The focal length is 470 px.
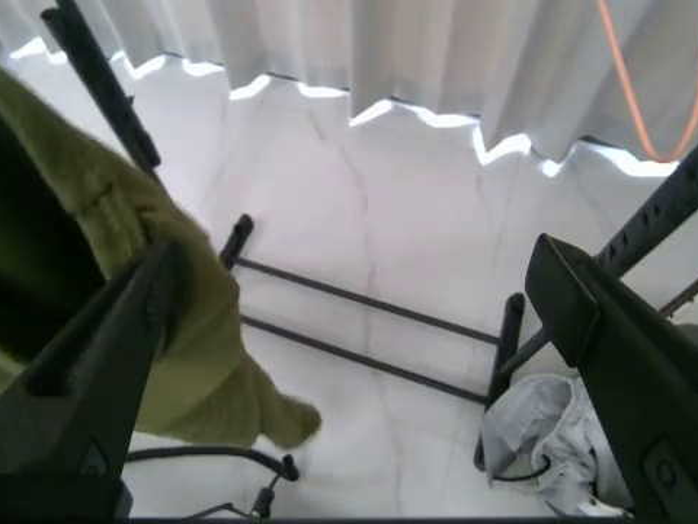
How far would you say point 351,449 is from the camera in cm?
100.3

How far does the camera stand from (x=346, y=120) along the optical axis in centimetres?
143.0

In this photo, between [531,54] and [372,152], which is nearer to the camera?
[531,54]

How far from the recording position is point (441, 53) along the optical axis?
1.212 metres

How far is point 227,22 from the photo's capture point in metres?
1.309

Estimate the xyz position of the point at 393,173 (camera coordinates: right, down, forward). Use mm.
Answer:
(124, -248, 1333)

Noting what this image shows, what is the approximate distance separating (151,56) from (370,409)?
4.467 feet

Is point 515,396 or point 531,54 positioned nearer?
point 515,396

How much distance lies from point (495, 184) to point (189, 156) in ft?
2.909

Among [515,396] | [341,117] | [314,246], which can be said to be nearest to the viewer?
[515,396]

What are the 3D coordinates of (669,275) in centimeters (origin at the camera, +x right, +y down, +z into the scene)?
(77.2, 3.3, 116.9)

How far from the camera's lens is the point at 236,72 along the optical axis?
1.439 m

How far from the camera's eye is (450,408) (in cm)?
103.9

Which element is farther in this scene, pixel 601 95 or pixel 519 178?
pixel 519 178

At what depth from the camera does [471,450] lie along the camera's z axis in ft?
3.286

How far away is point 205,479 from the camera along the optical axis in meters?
0.973

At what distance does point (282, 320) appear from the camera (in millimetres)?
1139

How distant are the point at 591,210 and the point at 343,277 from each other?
671 millimetres

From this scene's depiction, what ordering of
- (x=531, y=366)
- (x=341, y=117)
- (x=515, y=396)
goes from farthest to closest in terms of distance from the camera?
(x=341, y=117), (x=531, y=366), (x=515, y=396)

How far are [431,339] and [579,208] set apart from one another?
1.786ft

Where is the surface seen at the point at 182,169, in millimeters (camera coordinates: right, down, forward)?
(-494, -275, 1366)

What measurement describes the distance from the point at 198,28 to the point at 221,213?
0.600m

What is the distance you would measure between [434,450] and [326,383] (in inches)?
10.60
